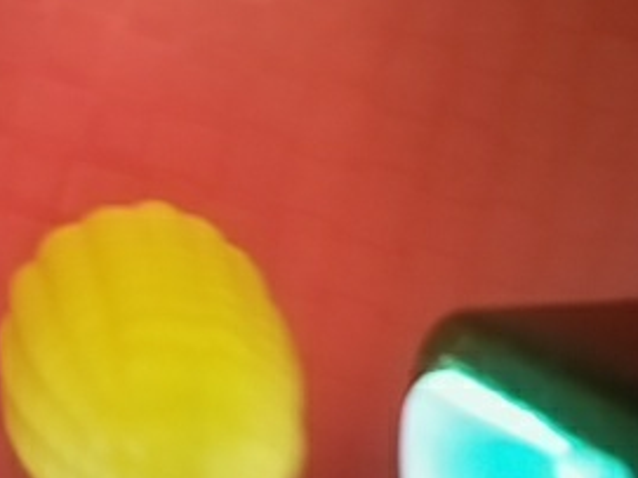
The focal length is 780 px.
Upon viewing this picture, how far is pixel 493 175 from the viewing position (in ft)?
0.36

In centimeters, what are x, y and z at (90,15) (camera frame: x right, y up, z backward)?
(-2.9, 2.9, -9.5)

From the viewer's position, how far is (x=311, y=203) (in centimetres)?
10.3

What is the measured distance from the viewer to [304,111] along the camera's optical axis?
0.336 feet

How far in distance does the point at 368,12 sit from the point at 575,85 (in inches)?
1.16

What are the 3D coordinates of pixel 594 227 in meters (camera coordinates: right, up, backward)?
(0.036, 0.002, -0.112)

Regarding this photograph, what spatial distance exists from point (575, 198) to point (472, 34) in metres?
0.03

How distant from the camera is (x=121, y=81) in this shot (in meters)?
0.10

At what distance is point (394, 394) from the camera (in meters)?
0.11

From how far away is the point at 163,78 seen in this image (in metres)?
0.10

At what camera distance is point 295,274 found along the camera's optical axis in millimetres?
103

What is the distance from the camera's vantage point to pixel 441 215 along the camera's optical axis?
0.352 ft

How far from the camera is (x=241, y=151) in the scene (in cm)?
10.1

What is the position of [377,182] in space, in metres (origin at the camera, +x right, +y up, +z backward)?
(0.008, 0.007, -0.105)
